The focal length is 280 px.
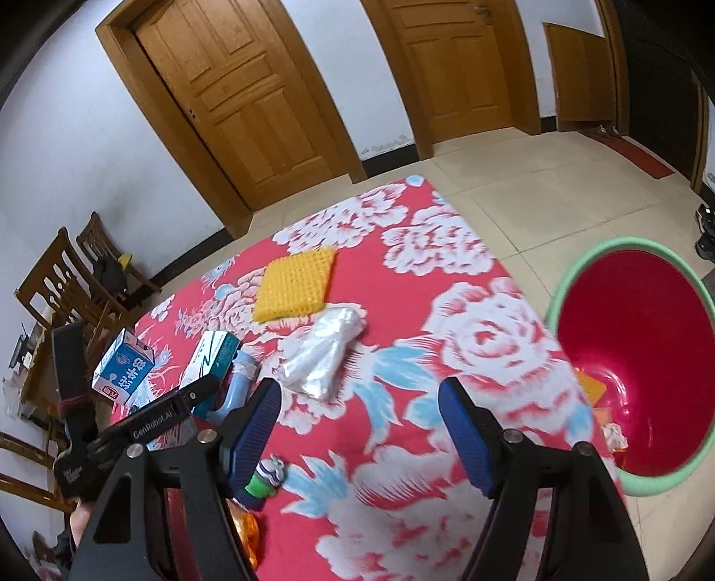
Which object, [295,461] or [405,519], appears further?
[295,461]

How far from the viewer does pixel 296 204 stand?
1.68 m

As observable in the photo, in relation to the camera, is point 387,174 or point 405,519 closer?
point 405,519

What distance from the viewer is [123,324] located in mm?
955

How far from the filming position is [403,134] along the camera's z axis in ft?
4.49

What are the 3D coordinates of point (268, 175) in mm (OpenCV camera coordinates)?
(-623, -940, 1667)

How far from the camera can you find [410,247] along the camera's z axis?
0.25 meters

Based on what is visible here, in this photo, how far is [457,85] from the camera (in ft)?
4.12

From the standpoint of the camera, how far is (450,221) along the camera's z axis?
0.26m

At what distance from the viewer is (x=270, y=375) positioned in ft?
0.73

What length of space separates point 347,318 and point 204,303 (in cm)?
25.3

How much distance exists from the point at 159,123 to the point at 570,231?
84.76 inches

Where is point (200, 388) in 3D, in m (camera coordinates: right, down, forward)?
(-0.133, 0.065, 0.197)

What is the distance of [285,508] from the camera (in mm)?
149

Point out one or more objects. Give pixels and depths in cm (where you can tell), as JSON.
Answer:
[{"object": "small green toy", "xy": [264, 478], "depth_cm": 15.2}, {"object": "crumpled clear plastic bag", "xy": [322, 353]}]

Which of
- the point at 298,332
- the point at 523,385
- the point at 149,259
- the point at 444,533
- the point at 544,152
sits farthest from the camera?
the point at 149,259

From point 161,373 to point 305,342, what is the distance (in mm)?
253

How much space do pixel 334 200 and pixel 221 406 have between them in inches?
59.54
